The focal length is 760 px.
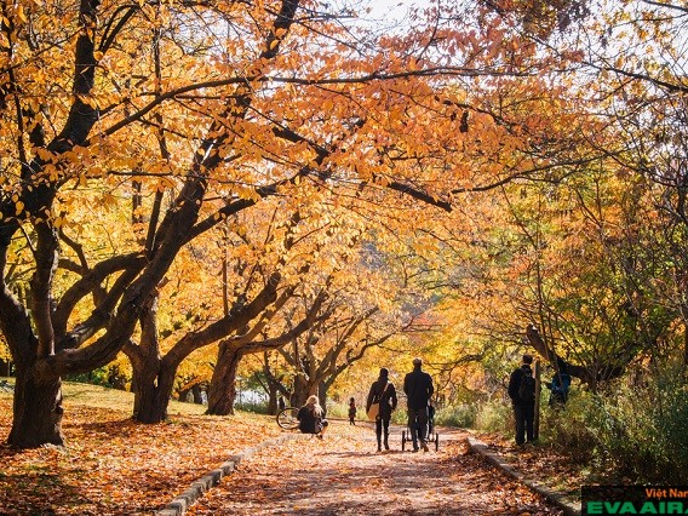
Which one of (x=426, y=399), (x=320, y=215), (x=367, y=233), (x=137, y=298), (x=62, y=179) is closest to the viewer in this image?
(x=62, y=179)

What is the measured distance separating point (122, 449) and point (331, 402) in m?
55.5

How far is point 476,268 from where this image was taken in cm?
1924

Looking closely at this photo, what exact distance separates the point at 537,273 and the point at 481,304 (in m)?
4.24

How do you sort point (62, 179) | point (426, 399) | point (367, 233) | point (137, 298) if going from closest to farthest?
point (62, 179) < point (137, 298) < point (426, 399) < point (367, 233)

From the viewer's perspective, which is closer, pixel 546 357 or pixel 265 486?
pixel 265 486

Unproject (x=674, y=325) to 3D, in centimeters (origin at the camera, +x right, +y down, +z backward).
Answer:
(585, 119, -1348)

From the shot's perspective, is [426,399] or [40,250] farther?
[426,399]

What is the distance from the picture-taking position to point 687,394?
8.18 m

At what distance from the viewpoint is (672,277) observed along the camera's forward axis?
10.5m

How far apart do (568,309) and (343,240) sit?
22.3 feet

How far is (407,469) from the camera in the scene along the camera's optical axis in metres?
13.6

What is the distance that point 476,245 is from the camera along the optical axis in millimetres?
20664

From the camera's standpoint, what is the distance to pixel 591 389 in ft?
51.2

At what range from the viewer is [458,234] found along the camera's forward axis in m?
18.9

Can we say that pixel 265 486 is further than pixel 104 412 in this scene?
No

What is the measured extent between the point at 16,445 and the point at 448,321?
18.1m

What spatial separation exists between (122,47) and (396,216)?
5643mm

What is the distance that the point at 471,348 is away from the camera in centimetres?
2675

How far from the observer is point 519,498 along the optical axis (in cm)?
961

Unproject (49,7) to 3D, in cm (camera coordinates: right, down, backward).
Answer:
(-396, -336, -1015)

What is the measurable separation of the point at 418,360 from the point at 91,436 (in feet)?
22.1

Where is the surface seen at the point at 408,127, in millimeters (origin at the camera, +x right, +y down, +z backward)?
(820, -1649, -9599)
